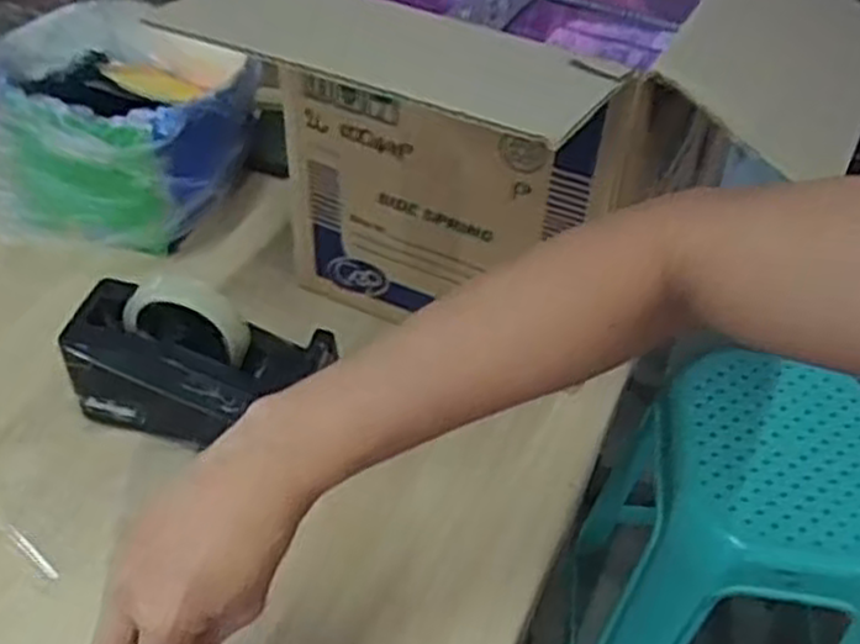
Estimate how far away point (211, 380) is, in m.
0.642
